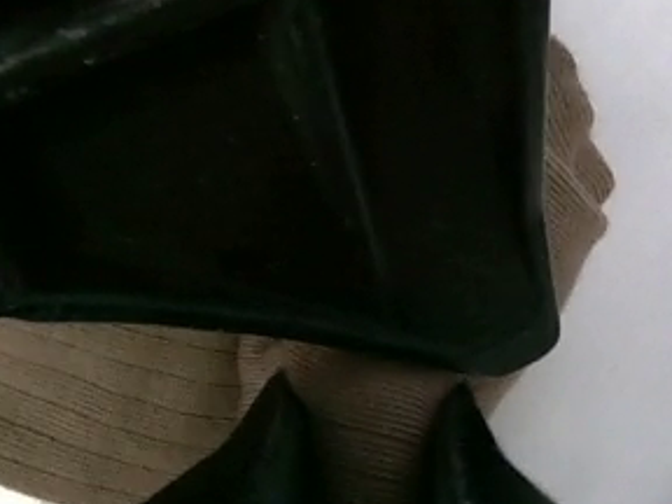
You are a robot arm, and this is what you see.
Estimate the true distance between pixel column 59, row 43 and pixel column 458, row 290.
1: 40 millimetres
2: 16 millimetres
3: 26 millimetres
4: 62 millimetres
4
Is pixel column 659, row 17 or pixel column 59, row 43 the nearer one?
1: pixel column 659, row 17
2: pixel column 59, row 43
2
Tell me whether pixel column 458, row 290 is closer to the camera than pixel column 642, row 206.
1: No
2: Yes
2
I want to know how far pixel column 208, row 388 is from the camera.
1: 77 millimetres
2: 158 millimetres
2
